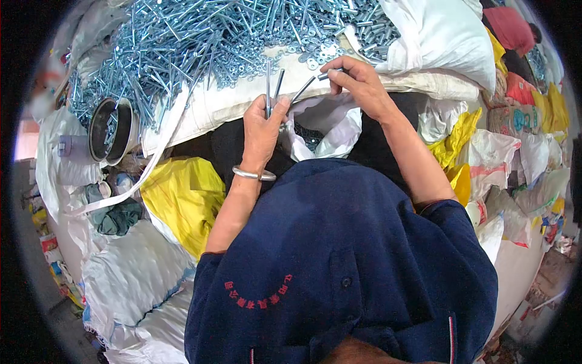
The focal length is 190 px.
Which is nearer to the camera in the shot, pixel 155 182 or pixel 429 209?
pixel 429 209

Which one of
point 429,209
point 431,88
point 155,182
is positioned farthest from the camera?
point 155,182

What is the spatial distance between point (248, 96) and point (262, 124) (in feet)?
0.44

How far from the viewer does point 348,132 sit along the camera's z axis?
0.54 meters

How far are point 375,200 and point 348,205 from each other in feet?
0.14

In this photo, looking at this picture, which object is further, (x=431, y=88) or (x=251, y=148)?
(x=431, y=88)

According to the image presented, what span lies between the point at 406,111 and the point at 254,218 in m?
0.59

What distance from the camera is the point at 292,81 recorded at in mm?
379

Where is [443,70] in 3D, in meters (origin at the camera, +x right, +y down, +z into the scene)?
(0.427, -0.326, 0.358)

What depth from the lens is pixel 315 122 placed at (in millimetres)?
869

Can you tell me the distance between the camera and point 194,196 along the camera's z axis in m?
0.45

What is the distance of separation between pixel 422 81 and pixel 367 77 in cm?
28.7

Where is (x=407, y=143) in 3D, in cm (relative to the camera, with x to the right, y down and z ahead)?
(17.7, -6.0, 26.7)

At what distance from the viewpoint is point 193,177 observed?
52.6 cm

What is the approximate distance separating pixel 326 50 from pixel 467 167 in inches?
23.43

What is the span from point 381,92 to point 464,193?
0.56 m

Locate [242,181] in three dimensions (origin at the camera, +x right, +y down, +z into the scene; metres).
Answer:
(-0.099, 0.003, 0.309)

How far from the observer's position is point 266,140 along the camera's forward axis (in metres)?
0.30

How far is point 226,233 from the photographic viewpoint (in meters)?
0.31

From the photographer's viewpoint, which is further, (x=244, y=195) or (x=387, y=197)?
(x=244, y=195)

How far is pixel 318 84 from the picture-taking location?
38.2cm

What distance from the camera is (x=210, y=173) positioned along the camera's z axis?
1.817ft

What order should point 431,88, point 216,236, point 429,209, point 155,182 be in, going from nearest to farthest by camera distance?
point 429,209 < point 216,236 < point 431,88 < point 155,182
